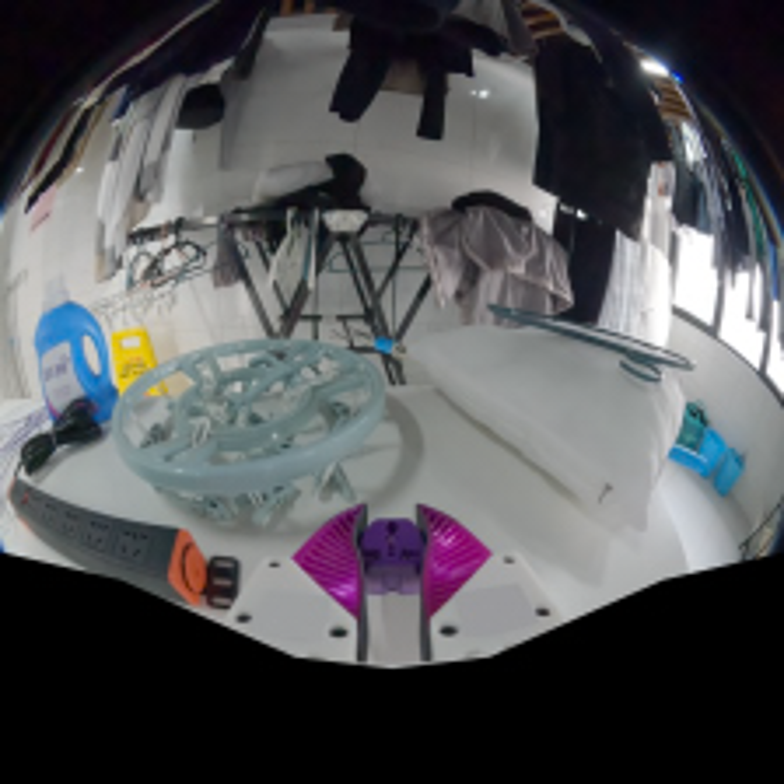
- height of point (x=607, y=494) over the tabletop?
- about 51 mm
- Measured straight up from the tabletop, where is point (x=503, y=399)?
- about 78 mm
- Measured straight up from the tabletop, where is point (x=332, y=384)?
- about 56 mm
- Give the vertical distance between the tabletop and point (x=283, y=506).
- about 0 mm
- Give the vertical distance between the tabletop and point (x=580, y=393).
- about 109 mm
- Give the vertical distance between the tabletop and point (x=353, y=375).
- about 62 mm
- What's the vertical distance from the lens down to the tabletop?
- about 209 mm
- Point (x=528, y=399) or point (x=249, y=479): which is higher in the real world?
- point (x=528, y=399)
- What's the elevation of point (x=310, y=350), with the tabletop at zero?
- about 66 mm
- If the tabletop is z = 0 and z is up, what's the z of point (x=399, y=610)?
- about 0 mm
